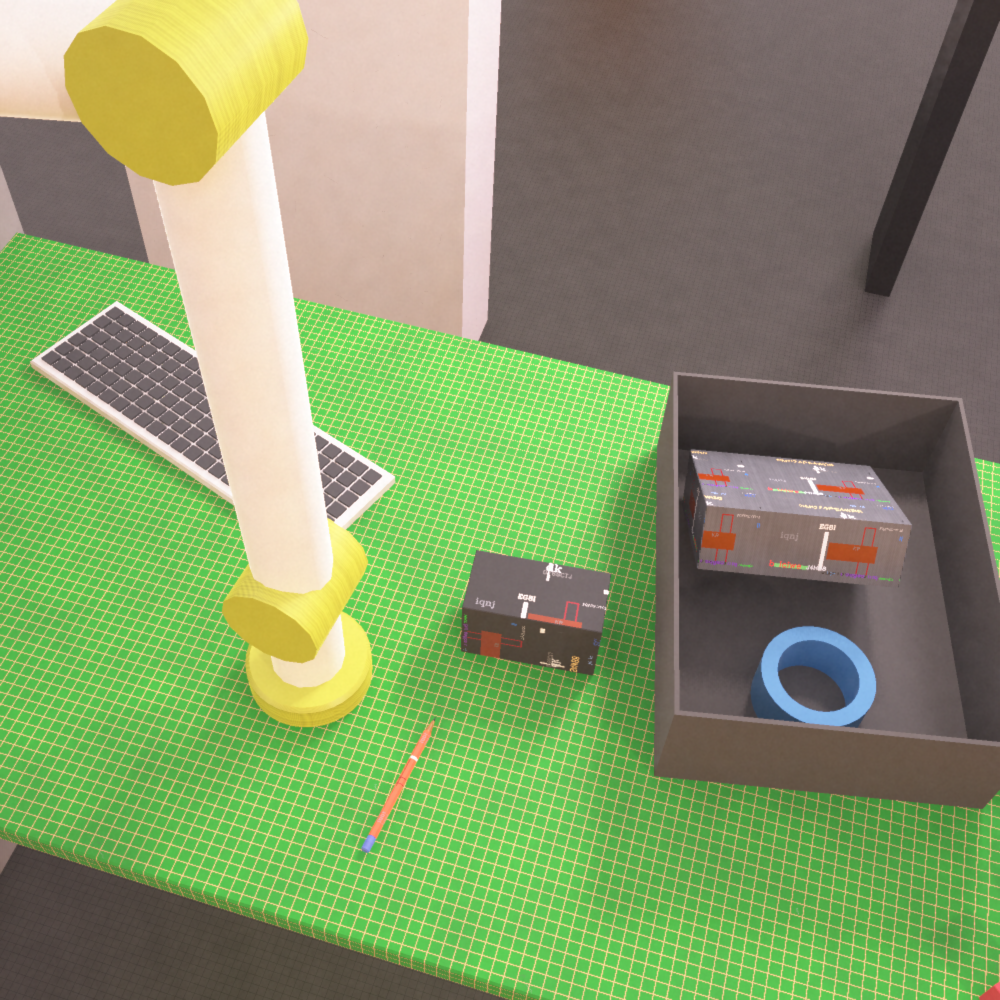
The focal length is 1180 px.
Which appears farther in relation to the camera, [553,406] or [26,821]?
[553,406]

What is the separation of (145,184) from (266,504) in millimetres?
1760

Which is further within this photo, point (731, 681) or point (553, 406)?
point (553, 406)

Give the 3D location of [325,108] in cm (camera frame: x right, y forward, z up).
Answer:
(-31.6, 214.3, 70.8)

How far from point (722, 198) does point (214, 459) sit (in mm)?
2093

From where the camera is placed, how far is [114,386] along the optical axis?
1.331m

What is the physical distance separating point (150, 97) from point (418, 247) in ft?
5.797

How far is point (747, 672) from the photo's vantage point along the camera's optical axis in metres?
1.153

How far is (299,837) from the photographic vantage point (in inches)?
40.80

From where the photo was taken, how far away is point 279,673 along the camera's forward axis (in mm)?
1086

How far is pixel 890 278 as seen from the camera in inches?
109.34

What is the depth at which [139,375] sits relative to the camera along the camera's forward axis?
4.405ft

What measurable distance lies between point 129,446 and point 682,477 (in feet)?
1.995

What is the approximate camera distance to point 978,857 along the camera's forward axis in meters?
1.050

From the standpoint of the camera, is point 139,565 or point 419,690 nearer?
point 419,690

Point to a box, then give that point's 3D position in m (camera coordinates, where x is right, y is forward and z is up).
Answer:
(534, 612), at (0.032, 1.094, -0.104)

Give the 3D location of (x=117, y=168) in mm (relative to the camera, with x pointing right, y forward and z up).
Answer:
(-970, 3004, 841)

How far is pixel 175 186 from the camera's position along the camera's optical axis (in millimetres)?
655
